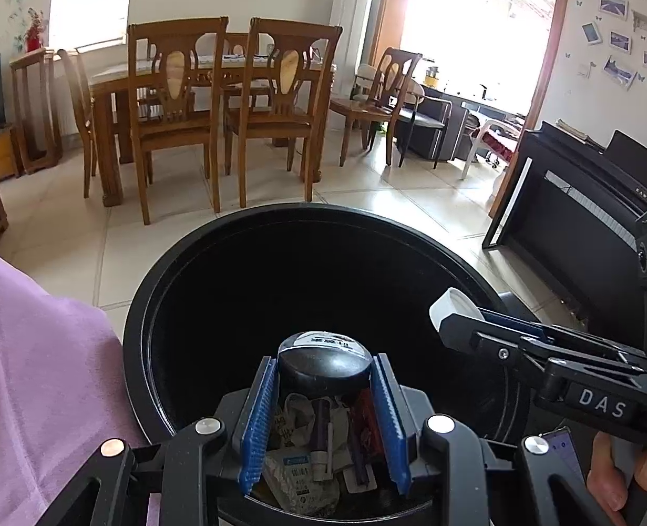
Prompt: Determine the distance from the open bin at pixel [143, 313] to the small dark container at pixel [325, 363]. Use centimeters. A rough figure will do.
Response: 13 centimeters.

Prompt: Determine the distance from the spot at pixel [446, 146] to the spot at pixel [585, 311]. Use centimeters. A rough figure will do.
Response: 209 centimeters.

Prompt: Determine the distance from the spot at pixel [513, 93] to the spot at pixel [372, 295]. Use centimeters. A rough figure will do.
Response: 444 centimeters.

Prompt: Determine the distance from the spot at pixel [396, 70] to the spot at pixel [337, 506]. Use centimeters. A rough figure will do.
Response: 282 centimeters.

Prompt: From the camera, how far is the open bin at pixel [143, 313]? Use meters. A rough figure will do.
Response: 0.18 meters.

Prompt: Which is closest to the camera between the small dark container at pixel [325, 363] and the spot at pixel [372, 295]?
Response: The small dark container at pixel [325, 363].

